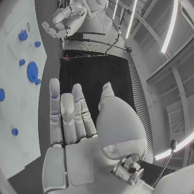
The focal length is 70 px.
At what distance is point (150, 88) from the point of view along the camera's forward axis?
1601 mm

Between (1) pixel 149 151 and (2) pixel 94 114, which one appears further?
(1) pixel 149 151

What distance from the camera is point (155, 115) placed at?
56.27 inches

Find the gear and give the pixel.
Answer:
[32,71]

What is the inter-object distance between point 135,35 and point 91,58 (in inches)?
123.92

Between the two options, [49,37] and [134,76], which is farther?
[134,76]

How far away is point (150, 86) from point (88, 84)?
1984 mm

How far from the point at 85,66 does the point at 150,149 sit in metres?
2.161

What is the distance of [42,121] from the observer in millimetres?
238

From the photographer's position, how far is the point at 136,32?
7.388 feet

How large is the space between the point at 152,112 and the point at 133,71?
1.103 metres

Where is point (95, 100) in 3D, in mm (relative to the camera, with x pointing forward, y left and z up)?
(936, 28, -45)

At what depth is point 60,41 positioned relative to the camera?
1.759 ft

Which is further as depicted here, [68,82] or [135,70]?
[135,70]

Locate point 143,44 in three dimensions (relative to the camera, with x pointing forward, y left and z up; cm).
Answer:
(214.9, -213.1, 196.0)

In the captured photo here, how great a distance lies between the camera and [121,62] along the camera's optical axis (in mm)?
1249

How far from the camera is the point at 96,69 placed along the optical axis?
103.0 cm

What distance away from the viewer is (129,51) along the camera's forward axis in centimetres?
98.3
